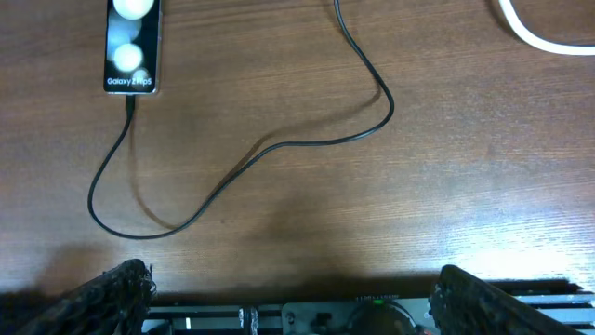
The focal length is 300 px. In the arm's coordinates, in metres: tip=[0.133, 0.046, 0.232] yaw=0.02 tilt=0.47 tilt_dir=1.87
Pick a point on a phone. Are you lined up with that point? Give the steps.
Phone: pixel (133, 32)
Where the gripper would land: (325, 202)
Gap right in the picture ≈ -0.234 m
Gap up in the picture ≈ 0.203 m
Picture right, in the arm's axes = (cos(yaw), sin(yaw)) = (cos(0.02), sin(0.02)) = (1.000, 0.020)
Picture up, in the arm's axes = (-sin(yaw), cos(yaw)) = (-0.020, 1.000)
Move = gap right · picture right + gap up · picture up = -0.234 · (1.000, 0.020) + 0.203 · (-0.020, 1.000) = (-0.238, 0.198) m
New position = tip + move = (0.133, 0.046) + (-0.238, 0.198) = (-0.105, 0.244) m
Length of the move = √((-0.238)² + 0.198²) = 0.310 m
Lined up (within 0.02 m)? 0.310 ≥ 0.02, so no
